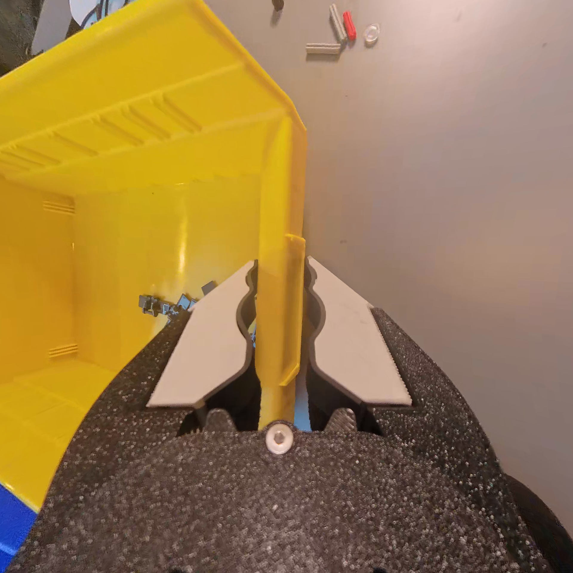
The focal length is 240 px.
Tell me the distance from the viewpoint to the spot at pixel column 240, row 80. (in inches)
The camera is 4.0 in from the spot at pixel column 240, row 80.

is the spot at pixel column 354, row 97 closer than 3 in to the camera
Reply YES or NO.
NO

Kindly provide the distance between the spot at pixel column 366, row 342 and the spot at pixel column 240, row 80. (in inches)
Straight line: 4.6 in.

